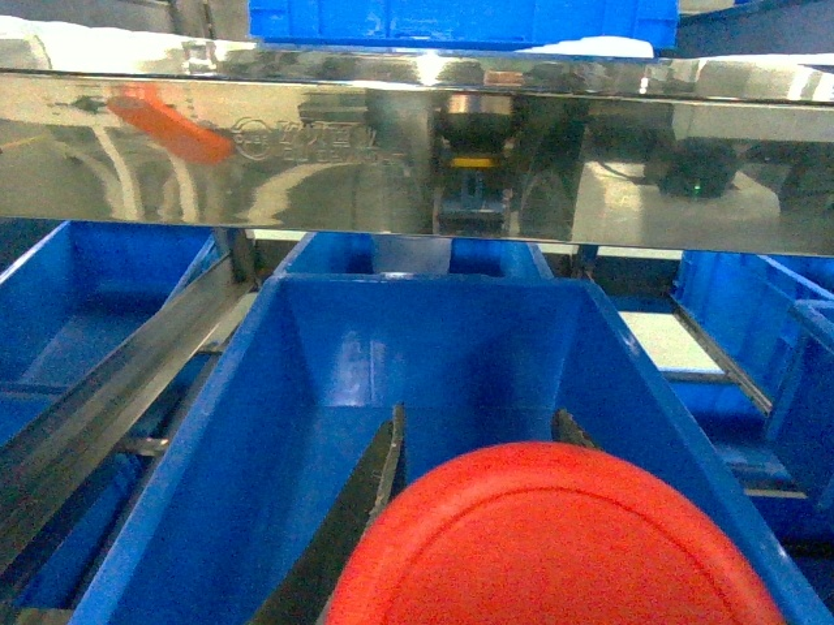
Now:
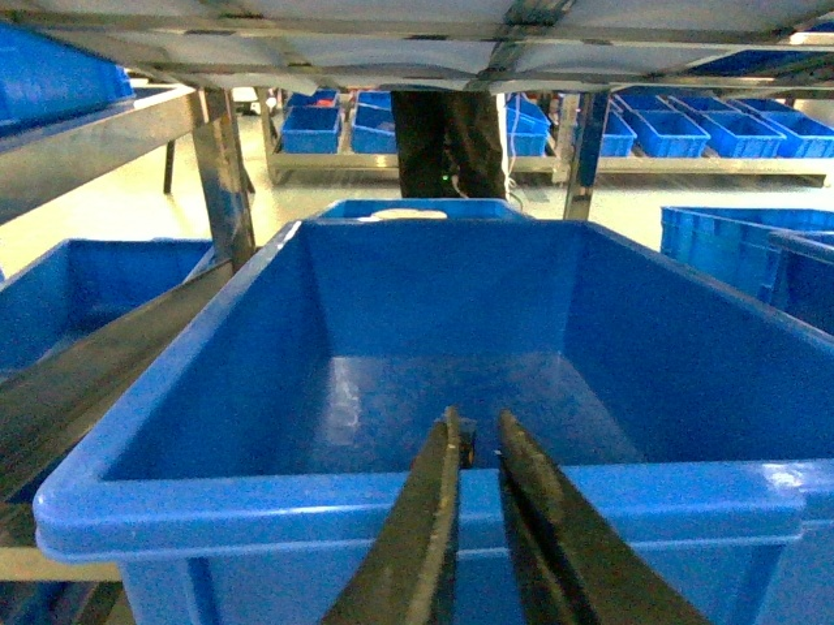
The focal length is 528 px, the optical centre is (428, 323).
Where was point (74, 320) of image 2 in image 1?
[79, 301]
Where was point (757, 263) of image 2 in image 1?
[779, 311]
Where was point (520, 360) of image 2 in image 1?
[510, 416]
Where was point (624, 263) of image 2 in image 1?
[620, 361]
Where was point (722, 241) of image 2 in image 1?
[748, 270]
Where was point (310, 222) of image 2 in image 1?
[291, 278]
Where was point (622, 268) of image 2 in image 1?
[617, 365]
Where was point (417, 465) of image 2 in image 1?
on the gripper
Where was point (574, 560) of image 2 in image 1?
on the gripper
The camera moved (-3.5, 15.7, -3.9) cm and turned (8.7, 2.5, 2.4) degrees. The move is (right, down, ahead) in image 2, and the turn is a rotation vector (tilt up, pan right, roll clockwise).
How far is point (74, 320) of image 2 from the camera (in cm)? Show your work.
Same point in image 1: (79, 301)
Lens distortion: small
With the camera's turn undone = (79, 301) rotated by (-8.7, -2.5, -2.4) degrees = (43, 398)
Shift in y = 398 - 320 = 78 px
Pixels from centre = 398 - 323 = 75 px
Depth = (focal length * move down - pixels from centre * move ahead) / shift = (528 * 15.7 - 75 * (-3.9)) / 78 = (8289.6 - (-292.5)) / 78 = 8582.1 / 78 = 110.0 cm
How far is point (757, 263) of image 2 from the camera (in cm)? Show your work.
Same point in image 1: (779, 311)
Lens distortion: small
With the camera's turn undone = (779, 311) rotated by (-8.7, -2.5, -2.4) degrees = (750, 377)
Shift in y = 377 - 263 = 114 px
Pixels from centre = 377 - 323 = 54 px
Depth = (focal length * move down - pixels from centre * move ahead) / shift = (528 * 15.7 - 54 * (-3.9)) / 114 = (8289.6 - (-210.6)) / 114 = 8500.2 / 114 = 74.6 cm
